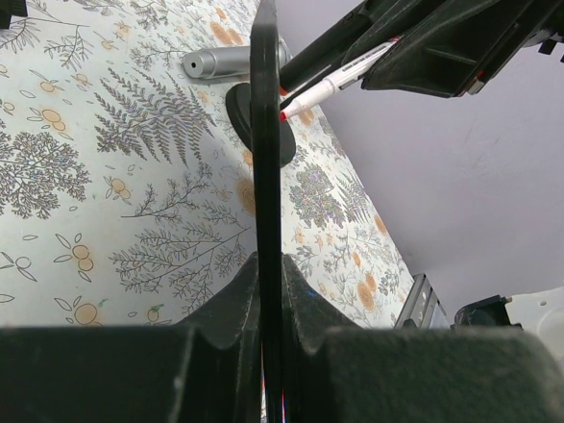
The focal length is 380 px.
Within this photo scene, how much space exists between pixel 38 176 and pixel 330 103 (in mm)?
629

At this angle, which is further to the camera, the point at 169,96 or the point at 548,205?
the point at 548,205

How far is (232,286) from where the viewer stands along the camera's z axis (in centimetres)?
10.8

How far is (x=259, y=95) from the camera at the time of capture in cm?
7.3

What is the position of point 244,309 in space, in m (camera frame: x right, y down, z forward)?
(-0.009, 0.024, 0.091)

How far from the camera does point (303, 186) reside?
1.644 ft

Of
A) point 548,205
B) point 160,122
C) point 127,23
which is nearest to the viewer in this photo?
point 160,122

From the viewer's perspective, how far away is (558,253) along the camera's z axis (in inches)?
25.57

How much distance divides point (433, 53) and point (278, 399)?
0.192m

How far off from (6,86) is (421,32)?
0.243 metres

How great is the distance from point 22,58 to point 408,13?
243 mm

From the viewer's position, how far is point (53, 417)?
0.093 feet

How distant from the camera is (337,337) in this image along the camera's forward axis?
36 millimetres

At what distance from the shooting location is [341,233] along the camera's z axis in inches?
20.98

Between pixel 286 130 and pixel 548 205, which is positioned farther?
pixel 548 205

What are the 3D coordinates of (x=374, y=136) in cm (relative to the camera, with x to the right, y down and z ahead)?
(17.9, -14.7, 73.8)

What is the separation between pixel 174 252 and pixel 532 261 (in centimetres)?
66.0

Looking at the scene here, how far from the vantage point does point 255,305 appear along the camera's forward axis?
3.84 inches

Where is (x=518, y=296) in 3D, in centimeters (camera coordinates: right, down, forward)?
(27.1, 9.7, 43.0)

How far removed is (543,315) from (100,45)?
0.502m

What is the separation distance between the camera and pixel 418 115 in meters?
0.698

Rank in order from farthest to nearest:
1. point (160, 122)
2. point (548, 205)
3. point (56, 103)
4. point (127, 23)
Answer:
point (548, 205), point (127, 23), point (160, 122), point (56, 103)
